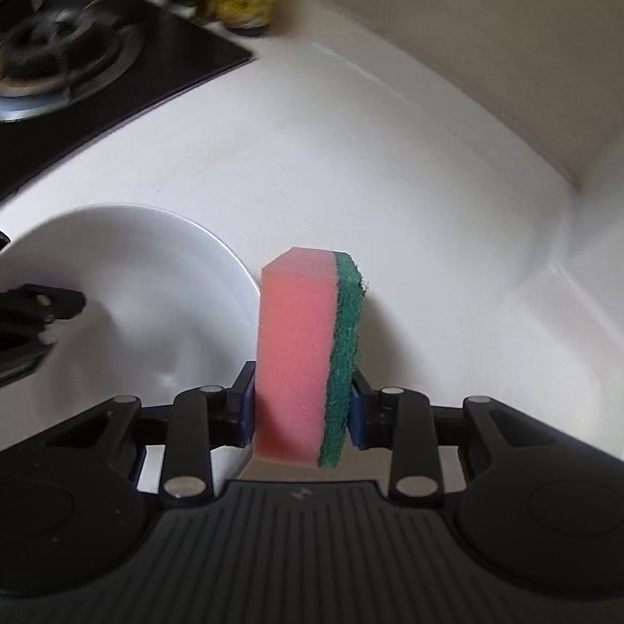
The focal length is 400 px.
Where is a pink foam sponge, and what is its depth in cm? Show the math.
Location: (313, 292)
Edge pixels: (257, 352), (355, 361)
Size in pixels = √((355 - 257)² + (361 - 352)²) = 98 px
True size ≈ 2.8 cm
Depth = focal length · true size / size in pixels = 400 · 2.8 / 98 = 11.4 cm
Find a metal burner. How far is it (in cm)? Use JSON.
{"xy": [62, 55], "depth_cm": 27.7}
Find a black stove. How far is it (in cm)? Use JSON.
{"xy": [33, 75], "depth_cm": 27.8}
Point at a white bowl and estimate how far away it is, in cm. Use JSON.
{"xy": [168, 321], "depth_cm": 21.9}
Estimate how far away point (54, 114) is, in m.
0.284
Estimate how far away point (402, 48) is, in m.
0.380
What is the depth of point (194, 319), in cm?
21.8
